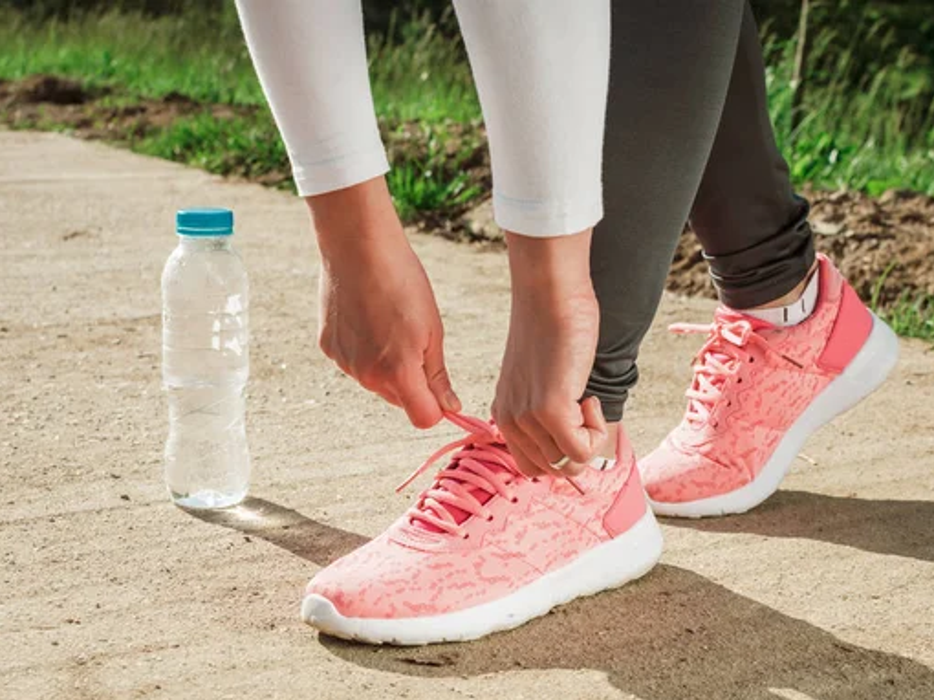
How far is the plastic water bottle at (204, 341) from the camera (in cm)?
190.0
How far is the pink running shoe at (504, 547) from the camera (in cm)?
160.0
